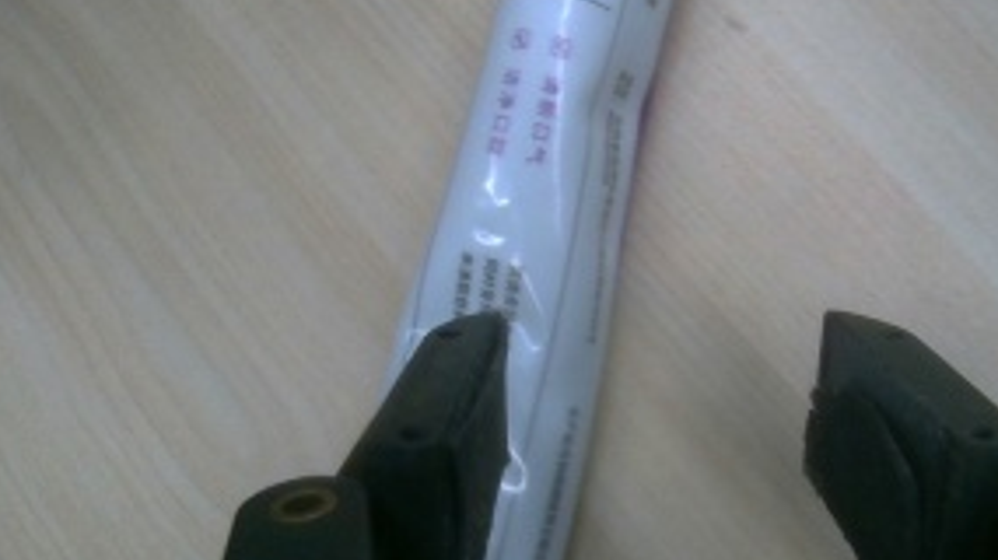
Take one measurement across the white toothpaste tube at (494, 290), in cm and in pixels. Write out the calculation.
Real span ~ 3.2 cm
Edges: (423, 277), (609, 312)
Span in pixels = sqrt((609 - 423)**2 + (312 - 277)**2) = 189 px
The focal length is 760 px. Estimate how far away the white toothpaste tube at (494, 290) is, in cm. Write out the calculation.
Distance from the camera = focal length * real span / span in pixels = 760 * 3.2 / 189 = 12.9 cm
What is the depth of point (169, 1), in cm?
16.2
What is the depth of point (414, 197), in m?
0.151
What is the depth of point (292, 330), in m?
0.153
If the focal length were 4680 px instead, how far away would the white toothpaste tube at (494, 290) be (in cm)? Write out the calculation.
Distance from the camera = focal length * real span / span in pixels = 4680 * 3.2 / 189 = 79.2 cm
